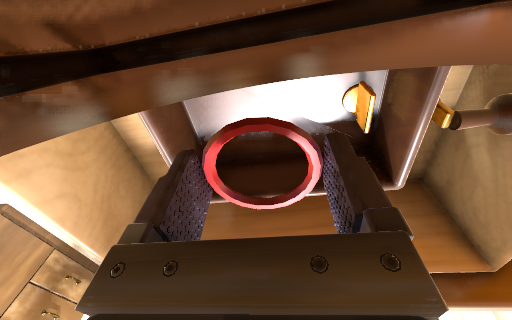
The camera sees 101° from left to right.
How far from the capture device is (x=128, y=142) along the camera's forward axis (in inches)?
9.37

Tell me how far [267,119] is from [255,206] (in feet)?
0.218

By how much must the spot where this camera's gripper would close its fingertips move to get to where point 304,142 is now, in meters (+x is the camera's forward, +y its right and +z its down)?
(-0.022, 0.021, -0.013)

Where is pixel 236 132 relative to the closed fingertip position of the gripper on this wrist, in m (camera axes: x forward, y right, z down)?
(-0.024, -0.013, -0.018)

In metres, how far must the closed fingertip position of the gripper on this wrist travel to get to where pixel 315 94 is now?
0.082

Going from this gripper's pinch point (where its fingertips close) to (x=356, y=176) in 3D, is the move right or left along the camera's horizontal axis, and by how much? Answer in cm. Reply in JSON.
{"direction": "right", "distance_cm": 3.7}

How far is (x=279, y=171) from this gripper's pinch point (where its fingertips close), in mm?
69

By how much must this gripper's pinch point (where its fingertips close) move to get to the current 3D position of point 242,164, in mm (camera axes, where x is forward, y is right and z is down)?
(83, -17, 1)

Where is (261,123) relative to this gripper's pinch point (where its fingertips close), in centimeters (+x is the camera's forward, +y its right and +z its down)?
(-2.7, -0.1, -2.1)

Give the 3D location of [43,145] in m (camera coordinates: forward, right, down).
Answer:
(0.158, -0.157, -0.011)

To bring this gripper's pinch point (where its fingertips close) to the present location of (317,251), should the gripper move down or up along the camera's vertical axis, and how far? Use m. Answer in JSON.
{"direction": "down", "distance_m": 0.022}

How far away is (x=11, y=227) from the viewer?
1040 millimetres

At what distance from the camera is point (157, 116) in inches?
5.67

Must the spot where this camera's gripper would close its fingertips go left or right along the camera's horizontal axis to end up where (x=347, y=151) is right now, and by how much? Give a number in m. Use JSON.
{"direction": "right", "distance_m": 0.039}

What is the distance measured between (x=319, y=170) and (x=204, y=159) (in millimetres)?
66

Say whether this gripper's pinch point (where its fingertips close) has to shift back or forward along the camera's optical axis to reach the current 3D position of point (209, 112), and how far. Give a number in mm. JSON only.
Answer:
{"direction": "forward", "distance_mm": 55}

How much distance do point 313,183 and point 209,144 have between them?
0.065 meters

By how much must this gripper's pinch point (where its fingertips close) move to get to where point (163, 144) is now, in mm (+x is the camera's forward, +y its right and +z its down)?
(19, -69, -15)

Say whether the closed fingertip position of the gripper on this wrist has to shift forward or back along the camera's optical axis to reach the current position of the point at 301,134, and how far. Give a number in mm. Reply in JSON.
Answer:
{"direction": "back", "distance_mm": 24}

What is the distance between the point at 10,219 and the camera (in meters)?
1.053
